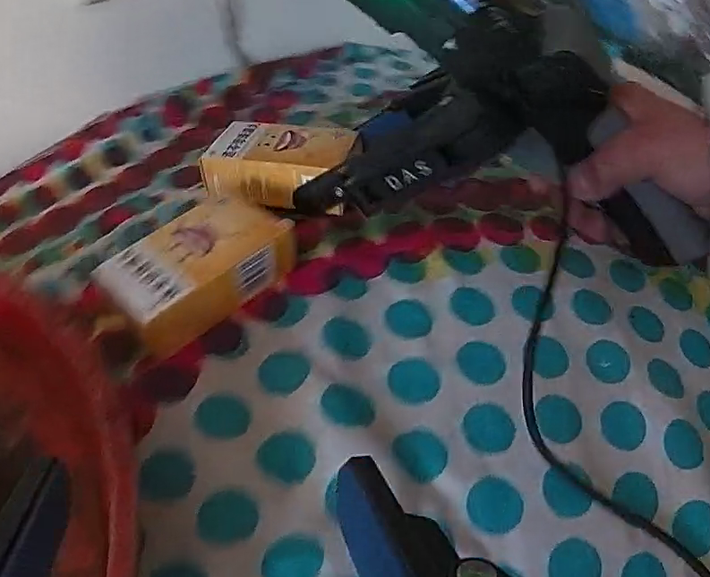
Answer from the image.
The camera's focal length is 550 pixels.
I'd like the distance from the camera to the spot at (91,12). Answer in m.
0.31 m.
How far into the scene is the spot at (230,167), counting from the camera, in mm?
296 mm.
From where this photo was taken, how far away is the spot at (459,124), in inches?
8 in.
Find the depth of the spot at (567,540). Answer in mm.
189 mm.
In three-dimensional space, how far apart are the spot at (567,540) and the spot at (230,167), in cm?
25 cm.
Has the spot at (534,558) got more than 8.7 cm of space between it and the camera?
Yes.
